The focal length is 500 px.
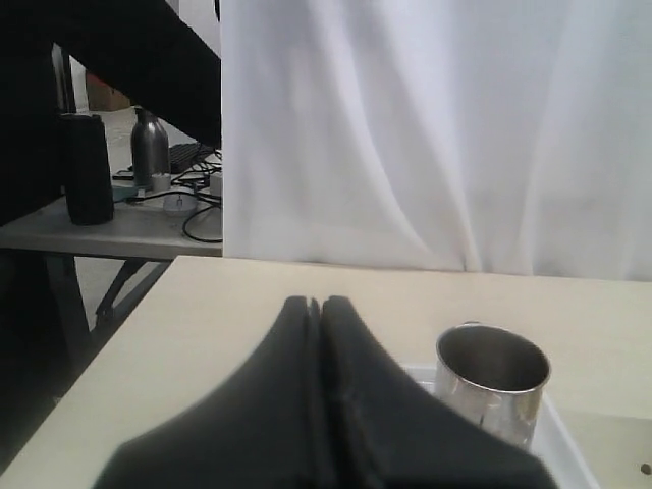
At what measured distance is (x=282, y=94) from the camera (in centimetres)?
62.2

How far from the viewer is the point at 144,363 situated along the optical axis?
1.617 feet

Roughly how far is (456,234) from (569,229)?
0.15 metres

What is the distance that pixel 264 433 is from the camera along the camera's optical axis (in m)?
0.06

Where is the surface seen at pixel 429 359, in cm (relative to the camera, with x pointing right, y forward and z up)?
(10.8, 51.7, -14.1)

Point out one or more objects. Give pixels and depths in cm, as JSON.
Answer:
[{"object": "side bench", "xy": [103, 229], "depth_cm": 83.7}]

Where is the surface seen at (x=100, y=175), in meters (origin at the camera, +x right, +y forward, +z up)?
(-0.374, 0.843, 0.077)

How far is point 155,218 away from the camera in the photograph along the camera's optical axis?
0.89 metres

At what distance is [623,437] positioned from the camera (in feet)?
1.39

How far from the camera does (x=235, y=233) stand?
27.82 inches

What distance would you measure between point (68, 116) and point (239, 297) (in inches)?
17.62

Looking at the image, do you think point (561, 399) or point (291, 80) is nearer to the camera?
point (561, 399)

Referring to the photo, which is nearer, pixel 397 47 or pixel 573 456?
pixel 573 456

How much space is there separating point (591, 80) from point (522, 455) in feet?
2.13

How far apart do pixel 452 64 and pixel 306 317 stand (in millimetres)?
561

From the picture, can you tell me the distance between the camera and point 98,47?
0.66 m

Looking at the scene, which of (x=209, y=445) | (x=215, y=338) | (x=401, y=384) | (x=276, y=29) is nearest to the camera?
(x=209, y=445)

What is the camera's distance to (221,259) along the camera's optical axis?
0.72 m
